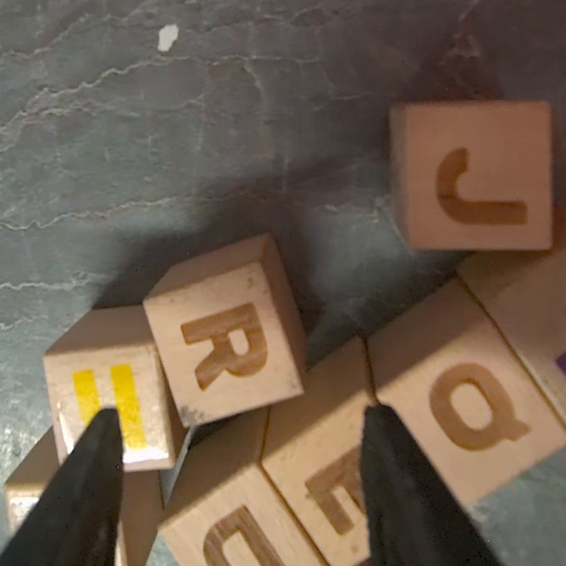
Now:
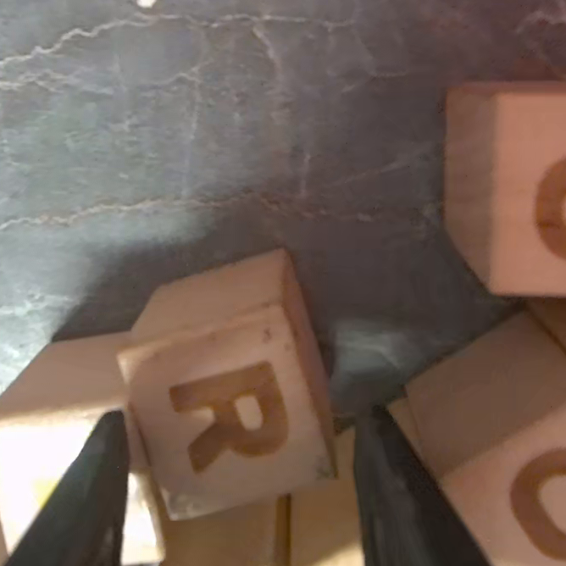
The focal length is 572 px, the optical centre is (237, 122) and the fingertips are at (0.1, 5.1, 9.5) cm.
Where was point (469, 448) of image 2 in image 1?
[401, 367]
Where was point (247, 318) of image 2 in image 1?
[236, 271]
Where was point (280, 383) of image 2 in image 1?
[260, 319]
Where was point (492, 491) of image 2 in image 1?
[418, 397]
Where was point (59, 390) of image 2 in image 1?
[100, 337]
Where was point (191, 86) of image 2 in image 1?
[198, 109]
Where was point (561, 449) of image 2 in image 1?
[465, 364]
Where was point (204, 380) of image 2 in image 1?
[206, 318]
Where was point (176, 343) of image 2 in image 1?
[186, 292]
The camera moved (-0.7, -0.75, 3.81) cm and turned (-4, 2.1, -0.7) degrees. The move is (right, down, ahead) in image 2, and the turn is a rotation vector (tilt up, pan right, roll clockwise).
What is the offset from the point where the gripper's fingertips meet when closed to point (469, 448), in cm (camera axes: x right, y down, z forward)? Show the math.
Same point in image 1: (401, 367)
Lens distortion: small
With the camera's turn undone = (401, 367) rotated by (4, -2.1, 0.7) degrees = (372, 321)
Disparity in y = 321 - 448 = -127 px
Pixels from centre = 321 - 122 = 199 px
Depth = (focal length * move down - pixels from centre * move ahead) / disparity = (572 * (-0.75) - 199 * 3.81) / (-127) = (-429 - 758.19) / (-127) = -1187.19 / (-127) = 9.3 cm
Right of the camera: about 3.8 cm
Down from the camera: about 5.0 cm
Offset = (right, down, depth) - fingertips = (3.8, 5.0, 9.3) - (0.1, 5.1, 9.5) = (3.7, -0.1, -0.2) cm
Between the fingers? maybe
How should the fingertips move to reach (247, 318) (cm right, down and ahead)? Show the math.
Same point in image 1: (236, 271)
Lens distortion: small
With the camera's turn undone = (236, 271) rotated by (4, -2.1, 0.7) degrees = (214, 229)
Disparity in y = 229 - 318 = -89 px
Pixels from centre = 229 - 122 = 107 px
Depth = (focal length * move down - pixels from centre * move ahead) / disparity = (572 * (-0.75) - 107 * 3.81) / (-89) = (-429 - 407.67) / (-89) = -836.67 / (-89) = 9.4 cm
Right of the camera: about 0.2 cm
Down from the camera: about 3.0 cm
Offset = (right, down, depth) - fingertips = (0.2, 3.0, 9.4) - (0.1, 5.1, 9.5) = (0.1, -2.1, -0.1) cm
Between the fingers? no
